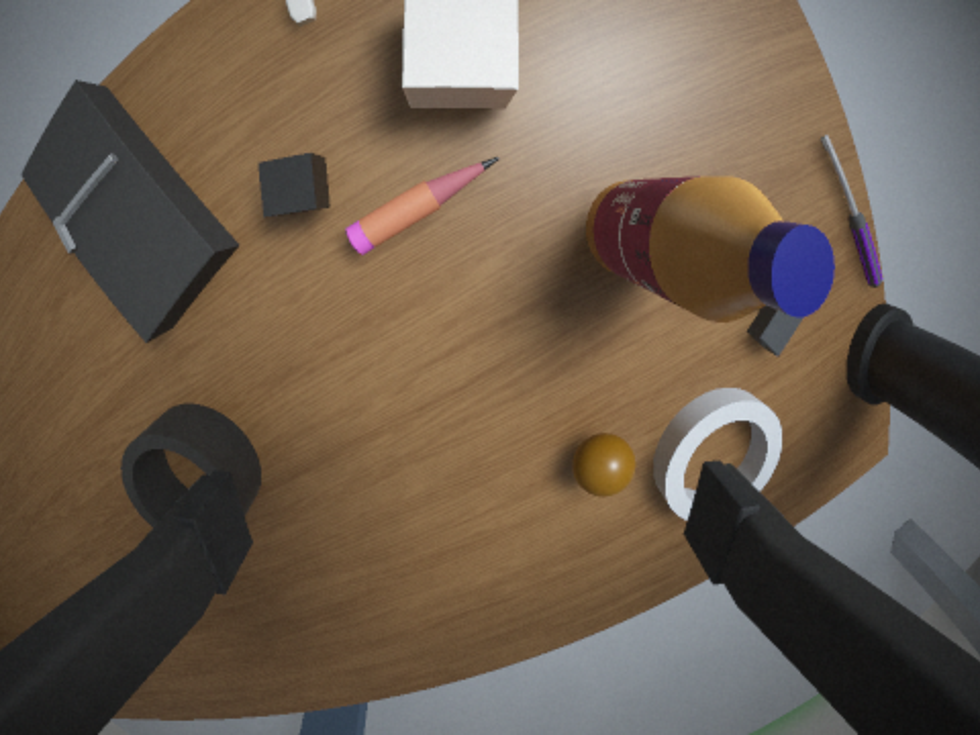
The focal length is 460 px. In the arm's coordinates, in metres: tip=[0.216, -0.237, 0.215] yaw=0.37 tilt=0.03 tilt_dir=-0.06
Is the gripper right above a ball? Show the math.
Ball: pixel (603, 464)
Spot straight below the gripper: (454, 302)
Error right in the picture ≈ 0.089 m
Error up in the picture ≈ -0.095 m
Picture right, in the arm's axes = (cos(yaw), sin(yaw)) = (cos(0.37), sin(0.37)) = (0.932, 0.362)
Picture up, in the arm's axes = (-sin(yaw), cos(yaw)) = (-0.362, 0.932)
Move = error right × picture right + error up × picture up = 0.089 × (0.932, 0.362) + (-0.095) × (-0.362, 0.932) = (0.117, -0.056) m
Goal = tip + move = (0.216, -0.237) + (0.117, -0.056) = (0.333, -0.293) m
Length of the move = √(0.117² + (-0.056)²) = 0.130 m
Lined up (within 0.02 m)? 0.130 ≥ 0.02, so no
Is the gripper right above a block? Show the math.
Block: pixel (295, 184)
Spot straight below the gripper: (454, 302)
Error right in the picture ≈ -0.081 m
Error up in the picture ≈ 0.075 m
Picture right, in the arm's axes = (cos(yaw), sin(yaw)) = (cos(0.37), sin(0.37)) = (0.932, 0.362)
Picture up, in the arm's axes = (-sin(yaw), cos(yaw)) = (-0.362, 0.932)
Move = error right × picture right + error up × picture up = -0.081 × (0.932, 0.362) + 0.075 × (-0.362, 0.932) = (-0.103, 0.041) m
Goal = tip + move = (0.216, -0.237) + (-0.103, 0.041) = (0.113, -0.196) m
Length of the move = √((-0.103)² + 0.041²) = 0.111 m
Lined up (within 0.02 m)? 0.111 ≥ 0.02, so no
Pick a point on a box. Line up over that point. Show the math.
Box: pixel (460, 54)
Spot straight below the gripper: (454, 302)
Error right in the picture ≈ 0.005 m
Error up in the picture ≈ 0.132 m
Picture right, in the arm's axes = (cos(yaw), sin(yaw)) = (cos(0.37), sin(0.37)) = (0.932, 0.362)
Picture up, in the arm's axes = (-sin(yaw), cos(yaw)) = (-0.362, 0.932)
Move = error right × picture right + error up × picture up = 0.005 × (0.932, 0.362) + 0.132 × (-0.362, 0.932) = (-0.043, 0.125) m
Goal = tip + move = (0.216, -0.237) + (-0.043, 0.125) = (0.173, -0.112) m
Length of the move = √((-0.043)² + 0.125²) = 0.132 m
Lined up already (within 0.02 m)? 0.132 ≥ 0.02, so no
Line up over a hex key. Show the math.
Hex key: pixel (78, 201)
Spot straight below the gripper: (454, 302)
Error right in the picture ≈ -0.226 m
Error up in the picture ≈ 0.091 m
Picture right, in the arm's axes = (cos(yaw), sin(yaw)) = (cos(0.37), sin(0.37)) = (0.932, 0.362)
Picture up, in the arm's axes = (-sin(yaw), cos(yaw)) = (-0.362, 0.932)
Move = error right × picture right + error up × picture up = -0.226 × (0.932, 0.362) + 0.091 × (-0.362, 0.932) = (-0.244, 0.003) m
Goal = tip + move = (0.216, -0.237) + (-0.244, 0.003) = (-0.028, -0.234) m
Length of the move = √((-0.244)² + 0.003²) = 0.244 m
Lined up already (within 0.02 m)? 0.244 ≥ 0.02, so no
